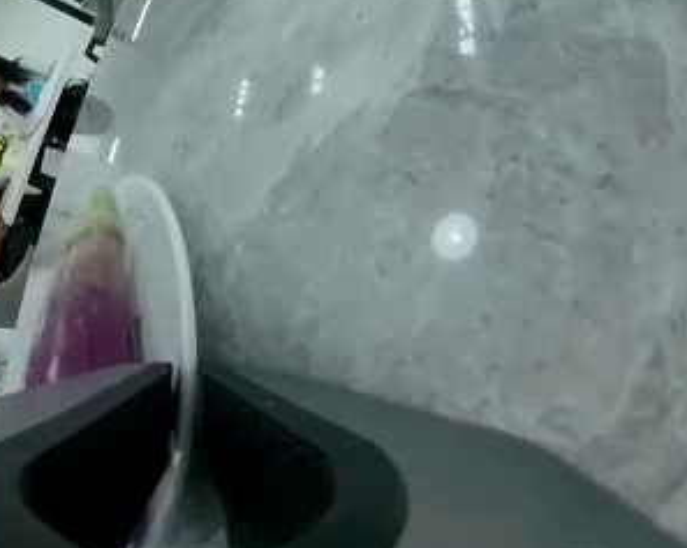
(1) How far from the spot at (x=287, y=239) is the spot at (x=477, y=176), in millimetres?
Solution: 57 millimeters.
(2) How far from the spot at (x=38, y=107) is the spot at (x=264, y=42), in millimetres?
Solution: 1345 millimeters.
(3) How far from the spot at (x=19, y=47) is the spot at (x=260, y=116), in millimetres?
Solution: 5930 millimeters.
(4) Tell me: the spot at (x=260, y=116) or the spot at (x=477, y=176), which is nearer the camera?
Solution: The spot at (x=477, y=176).
(5) Tell me the distance between the camera and the spot at (x=165, y=79). In millimetres, please.
Solution: 195 millimeters.
(6) Between the spot at (x=38, y=107) and the spot at (x=19, y=47), how much farther out is the latter, in millimetres?
Solution: 1945 millimeters.
(7) Which object lies further away from the lens, the spot at (x=264, y=42) or the spot at (x=287, y=239)?
Solution: The spot at (x=264, y=42).
